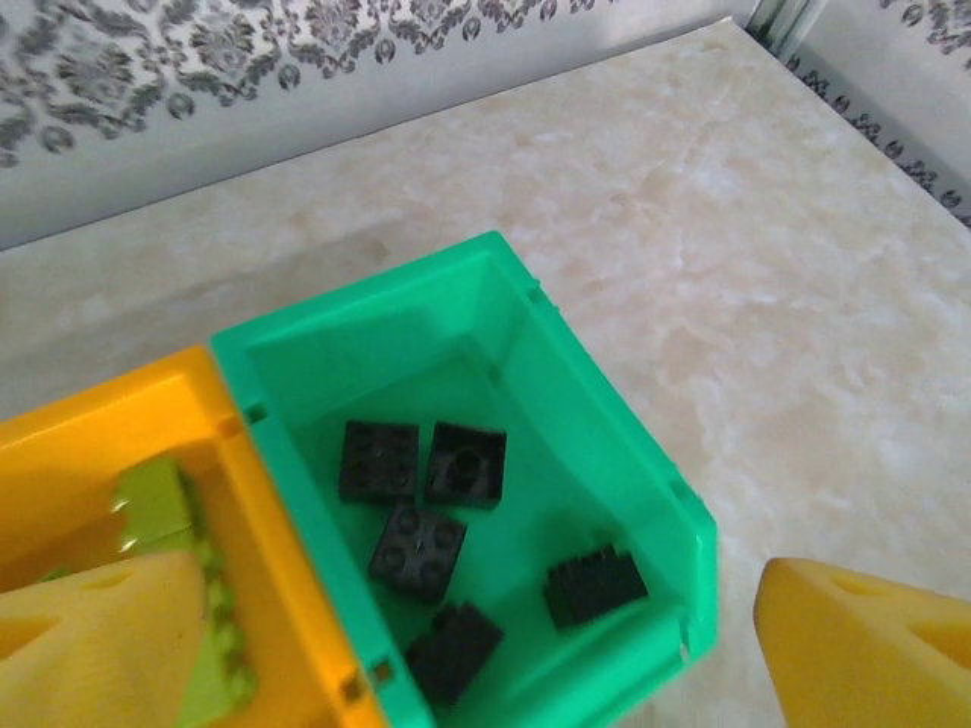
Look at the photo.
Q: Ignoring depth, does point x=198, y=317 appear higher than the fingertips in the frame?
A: yes
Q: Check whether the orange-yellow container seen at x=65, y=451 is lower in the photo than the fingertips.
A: no
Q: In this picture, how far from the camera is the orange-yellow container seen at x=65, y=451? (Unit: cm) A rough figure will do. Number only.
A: 20
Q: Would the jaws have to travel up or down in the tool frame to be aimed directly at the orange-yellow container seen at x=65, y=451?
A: down
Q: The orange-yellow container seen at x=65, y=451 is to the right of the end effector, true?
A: no
